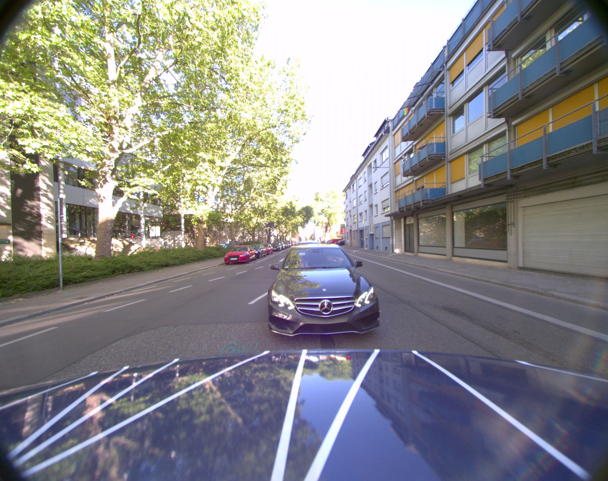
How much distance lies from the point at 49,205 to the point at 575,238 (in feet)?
87.2

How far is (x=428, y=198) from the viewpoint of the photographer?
42.8 ft

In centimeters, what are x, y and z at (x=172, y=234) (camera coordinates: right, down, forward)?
(-2540, -163, 4082)

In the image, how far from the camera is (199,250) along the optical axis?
1839 centimetres

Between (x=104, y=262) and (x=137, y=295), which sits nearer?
(x=137, y=295)

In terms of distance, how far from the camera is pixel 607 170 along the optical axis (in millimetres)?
6126

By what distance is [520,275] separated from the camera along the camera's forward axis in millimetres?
8449

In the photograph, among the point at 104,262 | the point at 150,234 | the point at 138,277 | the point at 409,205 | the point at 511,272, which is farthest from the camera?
the point at 150,234

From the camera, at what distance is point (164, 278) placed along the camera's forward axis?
1069cm

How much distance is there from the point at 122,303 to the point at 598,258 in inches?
574

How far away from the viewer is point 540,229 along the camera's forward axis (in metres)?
8.05

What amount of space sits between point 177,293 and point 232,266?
788 cm

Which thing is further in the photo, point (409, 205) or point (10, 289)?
point (409, 205)

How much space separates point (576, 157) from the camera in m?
5.75

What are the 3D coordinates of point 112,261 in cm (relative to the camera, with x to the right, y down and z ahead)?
(-907, 88, 1003)

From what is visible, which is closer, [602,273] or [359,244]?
[602,273]

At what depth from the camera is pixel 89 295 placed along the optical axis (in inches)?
288

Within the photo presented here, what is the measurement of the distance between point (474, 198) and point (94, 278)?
1773 centimetres

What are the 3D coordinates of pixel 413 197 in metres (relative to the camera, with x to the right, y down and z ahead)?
(7.32, -3.10, 14.47)

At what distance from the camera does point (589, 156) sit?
547 cm

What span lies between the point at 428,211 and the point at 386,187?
861 centimetres

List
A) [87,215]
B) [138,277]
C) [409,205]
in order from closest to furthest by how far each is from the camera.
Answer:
[138,277], [409,205], [87,215]

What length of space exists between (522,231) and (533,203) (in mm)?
1166
